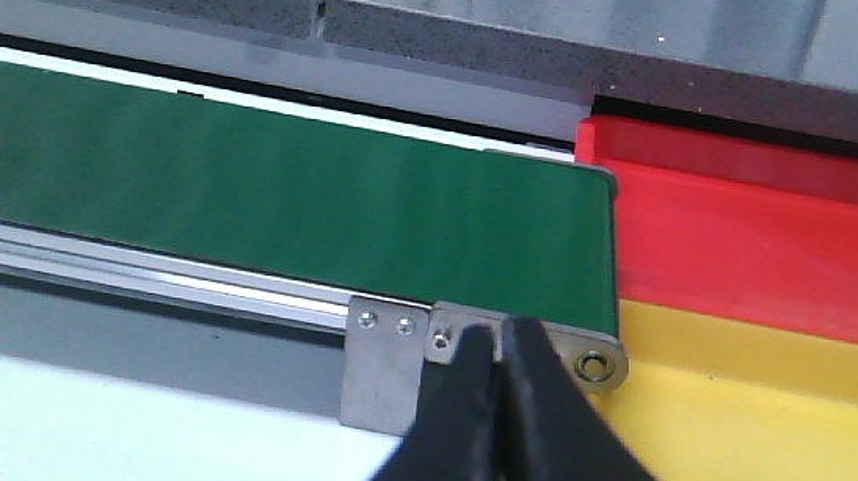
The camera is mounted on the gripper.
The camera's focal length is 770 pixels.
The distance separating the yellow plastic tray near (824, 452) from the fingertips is 30.5 centimeters.
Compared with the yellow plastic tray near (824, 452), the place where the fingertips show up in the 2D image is higher.
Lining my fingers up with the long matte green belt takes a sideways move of 16.9 centimeters to the left.
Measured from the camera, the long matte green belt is 37.0 centimeters away.
